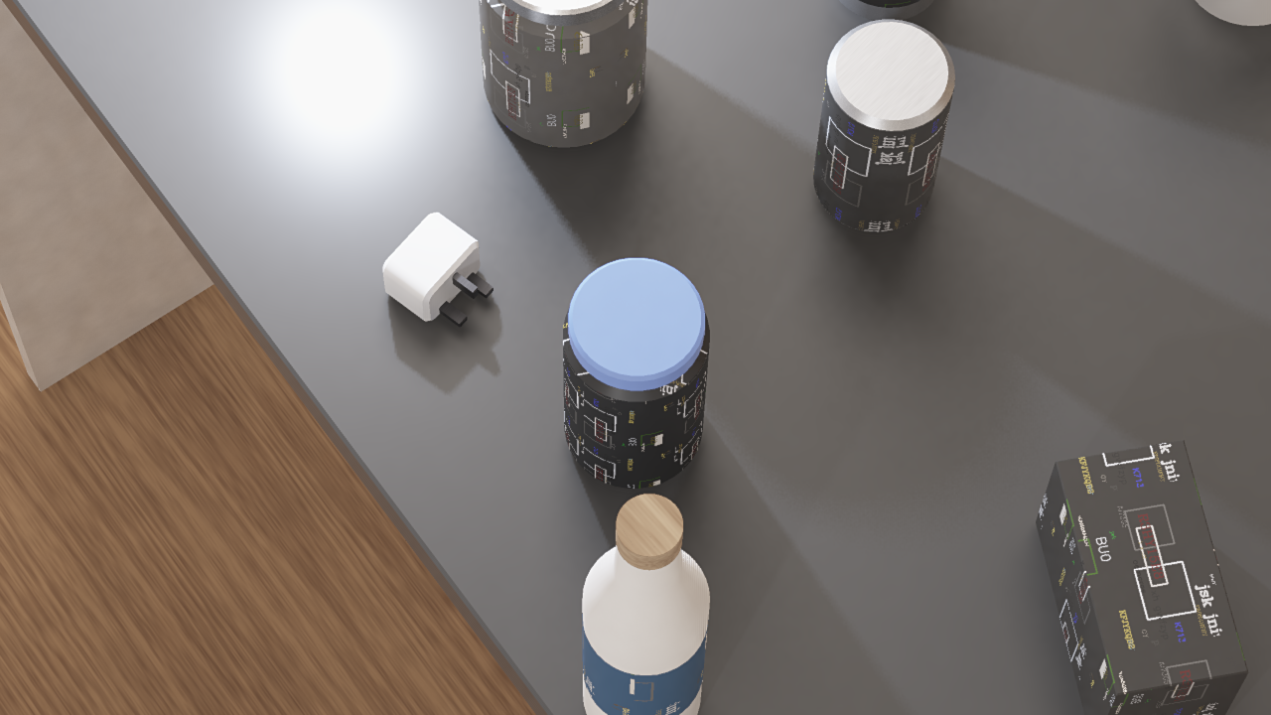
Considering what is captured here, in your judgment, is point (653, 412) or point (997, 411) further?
point (997, 411)

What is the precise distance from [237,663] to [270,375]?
25.5cm

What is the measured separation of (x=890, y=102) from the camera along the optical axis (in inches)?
65.92

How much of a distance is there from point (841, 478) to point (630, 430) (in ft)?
0.455

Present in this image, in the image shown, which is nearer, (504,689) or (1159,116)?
(1159,116)

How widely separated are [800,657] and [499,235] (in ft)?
0.946

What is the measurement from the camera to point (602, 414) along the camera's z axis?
5.354ft

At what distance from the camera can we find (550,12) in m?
1.672

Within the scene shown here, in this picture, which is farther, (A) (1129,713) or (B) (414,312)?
(B) (414,312)

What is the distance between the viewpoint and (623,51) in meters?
1.724

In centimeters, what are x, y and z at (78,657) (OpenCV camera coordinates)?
(-44.7, 24.1, 263.2)

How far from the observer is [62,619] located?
2.646 m

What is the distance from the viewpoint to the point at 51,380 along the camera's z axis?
2726 millimetres

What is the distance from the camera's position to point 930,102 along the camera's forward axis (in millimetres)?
1675

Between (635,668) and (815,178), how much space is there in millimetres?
351

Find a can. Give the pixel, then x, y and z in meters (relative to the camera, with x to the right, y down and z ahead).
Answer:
(883, 124), at (0.126, -0.119, 1.671)

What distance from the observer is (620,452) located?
1.667 meters

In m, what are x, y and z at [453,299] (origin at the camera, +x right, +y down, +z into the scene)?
(-0.098, -0.031, 1.760)

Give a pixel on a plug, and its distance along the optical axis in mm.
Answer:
[435,270], 1729 mm
